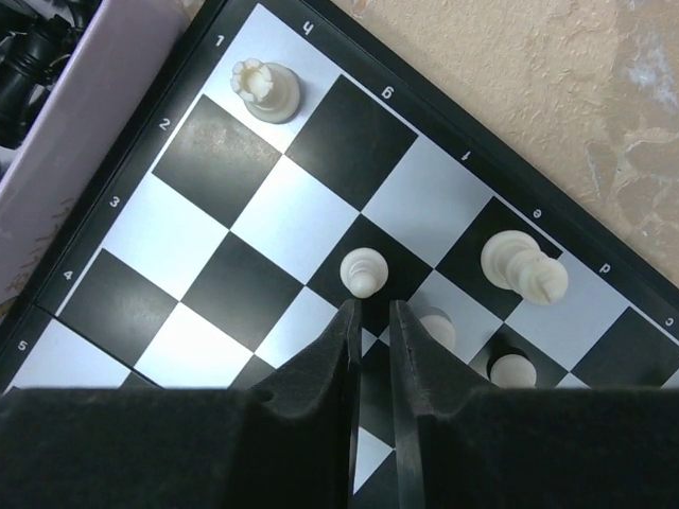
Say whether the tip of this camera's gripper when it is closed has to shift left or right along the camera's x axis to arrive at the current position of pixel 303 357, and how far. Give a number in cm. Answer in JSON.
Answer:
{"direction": "left", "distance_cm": 1.9}

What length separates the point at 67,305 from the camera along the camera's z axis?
16.9cm

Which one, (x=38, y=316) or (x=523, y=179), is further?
(x=38, y=316)

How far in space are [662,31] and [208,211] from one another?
0.551 feet

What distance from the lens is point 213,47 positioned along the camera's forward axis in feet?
0.487

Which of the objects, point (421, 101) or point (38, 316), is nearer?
point (421, 101)

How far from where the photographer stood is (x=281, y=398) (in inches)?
2.86

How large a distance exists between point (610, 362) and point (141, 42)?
0.604 feet

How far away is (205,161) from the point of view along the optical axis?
155 millimetres

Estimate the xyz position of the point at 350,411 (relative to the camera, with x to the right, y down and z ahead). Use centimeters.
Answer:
(0.3, 3.6, 10.5)

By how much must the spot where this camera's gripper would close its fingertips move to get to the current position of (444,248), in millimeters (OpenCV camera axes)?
(24, -20, 5)

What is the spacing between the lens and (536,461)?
0.097 feet

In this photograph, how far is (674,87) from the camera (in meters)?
0.153

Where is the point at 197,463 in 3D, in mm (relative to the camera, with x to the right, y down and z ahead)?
(-10, 14, 32)

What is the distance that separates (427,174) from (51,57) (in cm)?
12.8

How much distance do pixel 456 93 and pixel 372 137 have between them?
3.7cm

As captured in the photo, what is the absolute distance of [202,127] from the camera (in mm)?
153

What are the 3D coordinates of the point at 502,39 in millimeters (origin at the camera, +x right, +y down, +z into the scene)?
(56, -74, 155)

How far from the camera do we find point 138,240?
0.533ft

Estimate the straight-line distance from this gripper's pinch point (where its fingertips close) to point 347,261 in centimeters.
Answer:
1.9

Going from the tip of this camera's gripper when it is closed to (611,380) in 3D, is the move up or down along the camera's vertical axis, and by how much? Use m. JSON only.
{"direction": "down", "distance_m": 0.028}

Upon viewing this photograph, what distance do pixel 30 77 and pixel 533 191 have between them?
6.64 inches

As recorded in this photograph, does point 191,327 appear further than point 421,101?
Yes

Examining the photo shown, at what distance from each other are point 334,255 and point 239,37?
0.245 feet

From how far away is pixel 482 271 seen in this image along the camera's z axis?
0.154 meters
